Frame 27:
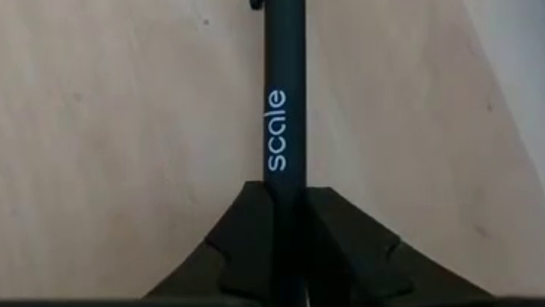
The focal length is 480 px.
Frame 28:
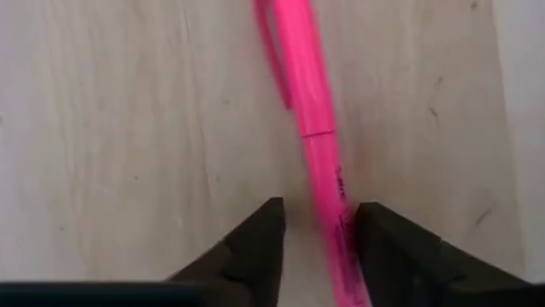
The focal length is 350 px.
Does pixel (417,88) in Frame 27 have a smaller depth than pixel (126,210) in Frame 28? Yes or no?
no
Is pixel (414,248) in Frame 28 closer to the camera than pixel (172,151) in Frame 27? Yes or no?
yes
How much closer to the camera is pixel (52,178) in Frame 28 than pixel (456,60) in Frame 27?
24 mm
